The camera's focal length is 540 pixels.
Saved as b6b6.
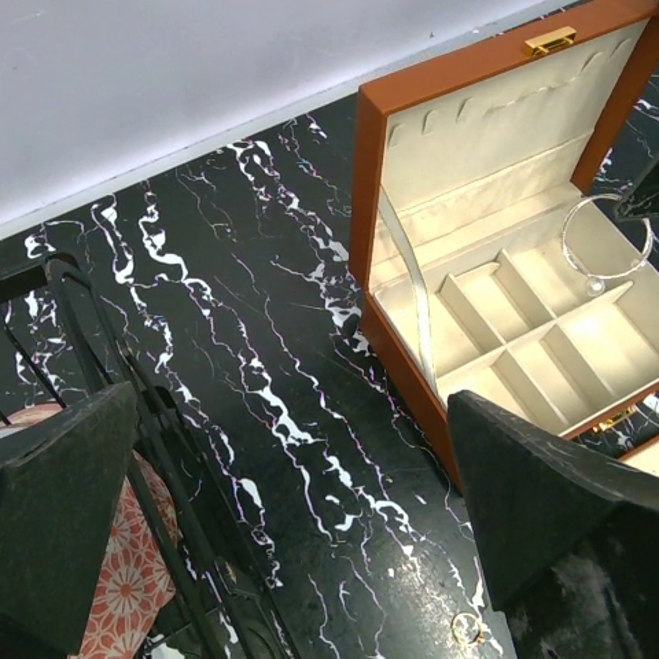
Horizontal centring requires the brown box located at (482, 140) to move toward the left.
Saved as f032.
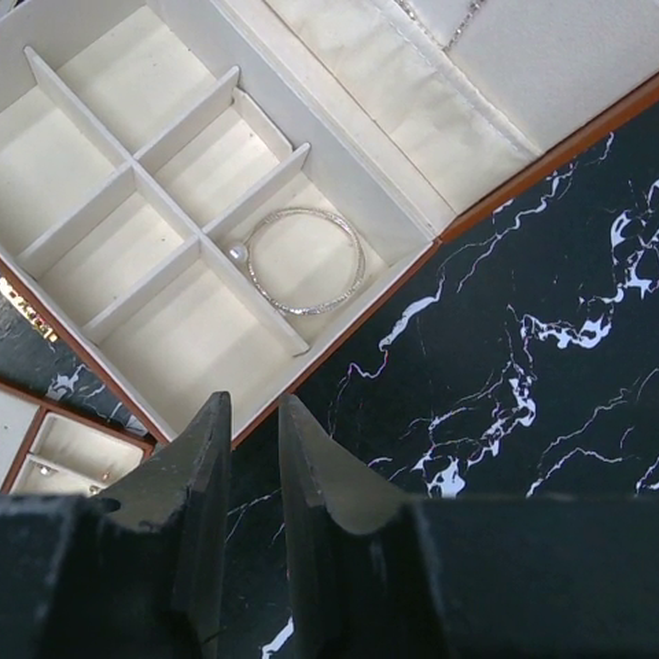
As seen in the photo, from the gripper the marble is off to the right.
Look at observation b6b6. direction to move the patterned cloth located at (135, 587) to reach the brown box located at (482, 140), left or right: right
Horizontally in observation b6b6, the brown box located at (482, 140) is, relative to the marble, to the right.
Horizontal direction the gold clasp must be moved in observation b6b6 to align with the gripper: left.
